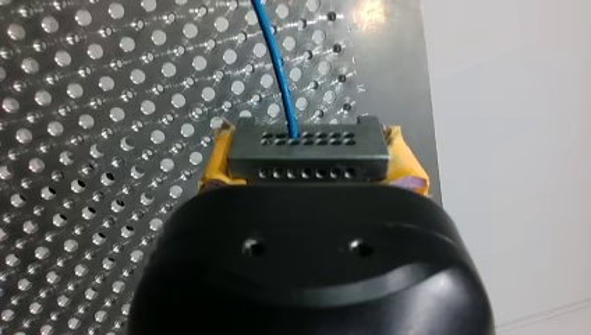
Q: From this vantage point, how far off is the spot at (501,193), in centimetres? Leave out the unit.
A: 111.7
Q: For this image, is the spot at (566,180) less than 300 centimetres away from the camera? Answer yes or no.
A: yes
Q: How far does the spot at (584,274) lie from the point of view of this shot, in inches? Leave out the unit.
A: 48.9
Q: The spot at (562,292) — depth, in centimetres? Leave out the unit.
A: 125.0
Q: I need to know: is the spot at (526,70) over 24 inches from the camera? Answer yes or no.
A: yes
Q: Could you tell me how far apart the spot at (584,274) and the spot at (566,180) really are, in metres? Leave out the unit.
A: 0.323
